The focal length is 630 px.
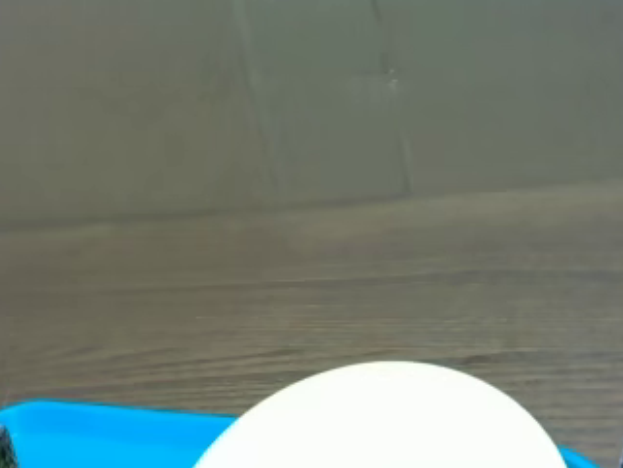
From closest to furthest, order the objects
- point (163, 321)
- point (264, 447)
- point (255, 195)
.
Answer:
1. point (264, 447)
2. point (163, 321)
3. point (255, 195)

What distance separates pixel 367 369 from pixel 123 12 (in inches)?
20.30

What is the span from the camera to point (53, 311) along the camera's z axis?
617mm

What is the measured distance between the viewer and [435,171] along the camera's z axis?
64.2 centimetres

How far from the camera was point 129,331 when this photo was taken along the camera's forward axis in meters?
0.545

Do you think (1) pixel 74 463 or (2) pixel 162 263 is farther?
(2) pixel 162 263

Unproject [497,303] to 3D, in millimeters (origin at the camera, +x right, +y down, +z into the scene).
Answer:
(134, 50, 453)

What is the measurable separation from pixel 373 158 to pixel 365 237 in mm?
102

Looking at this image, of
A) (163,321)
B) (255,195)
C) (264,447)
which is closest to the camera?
(264,447)

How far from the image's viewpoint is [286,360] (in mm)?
452

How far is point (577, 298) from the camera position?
17.27 inches

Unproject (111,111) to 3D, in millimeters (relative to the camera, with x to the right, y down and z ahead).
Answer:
(-238, -146, 747)

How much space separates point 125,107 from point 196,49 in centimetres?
12.7

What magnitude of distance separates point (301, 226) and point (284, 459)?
354mm

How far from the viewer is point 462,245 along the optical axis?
544 mm

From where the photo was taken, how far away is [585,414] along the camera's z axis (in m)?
0.342

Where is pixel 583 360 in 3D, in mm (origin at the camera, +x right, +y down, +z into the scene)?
(165, 76, 380)

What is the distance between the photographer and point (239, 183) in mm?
730

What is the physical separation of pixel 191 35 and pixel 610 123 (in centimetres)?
42.5

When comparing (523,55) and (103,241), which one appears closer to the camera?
(523,55)

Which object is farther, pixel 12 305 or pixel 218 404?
pixel 12 305

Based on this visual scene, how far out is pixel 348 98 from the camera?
2.095 feet

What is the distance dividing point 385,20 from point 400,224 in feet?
0.635
